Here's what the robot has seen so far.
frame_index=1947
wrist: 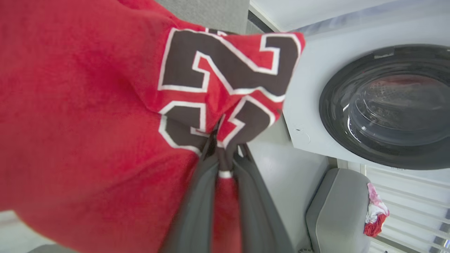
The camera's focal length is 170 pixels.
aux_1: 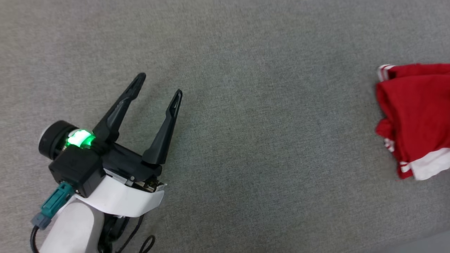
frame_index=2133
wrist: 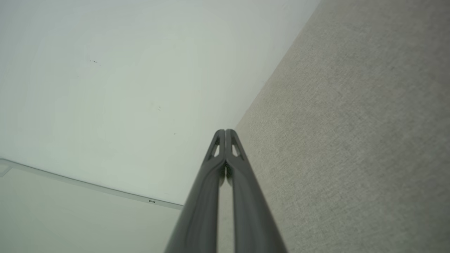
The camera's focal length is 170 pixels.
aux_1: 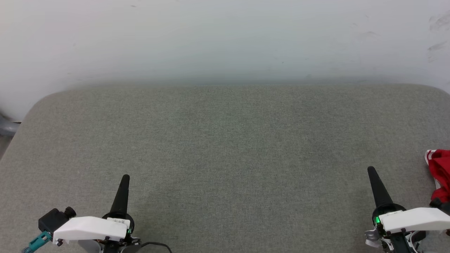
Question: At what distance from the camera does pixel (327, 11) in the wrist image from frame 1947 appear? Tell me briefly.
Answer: About 566 mm.

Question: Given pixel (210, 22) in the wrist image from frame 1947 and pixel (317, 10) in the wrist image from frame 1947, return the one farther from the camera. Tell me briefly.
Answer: It's pixel (317, 10) in the wrist image from frame 1947.

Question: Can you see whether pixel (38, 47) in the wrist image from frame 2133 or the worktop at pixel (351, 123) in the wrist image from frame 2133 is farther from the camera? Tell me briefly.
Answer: My answer is pixel (38, 47) in the wrist image from frame 2133.

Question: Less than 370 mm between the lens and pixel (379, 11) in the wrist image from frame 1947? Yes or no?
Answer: no

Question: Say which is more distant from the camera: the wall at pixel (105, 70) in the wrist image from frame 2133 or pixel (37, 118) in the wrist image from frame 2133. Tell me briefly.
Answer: That would be pixel (37, 118) in the wrist image from frame 2133.

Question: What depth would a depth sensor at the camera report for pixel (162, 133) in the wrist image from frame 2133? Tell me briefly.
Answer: I'd say 743 mm.

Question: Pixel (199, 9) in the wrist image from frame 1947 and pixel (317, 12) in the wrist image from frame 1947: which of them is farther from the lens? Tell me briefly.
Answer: It's pixel (317, 12) in the wrist image from frame 1947.

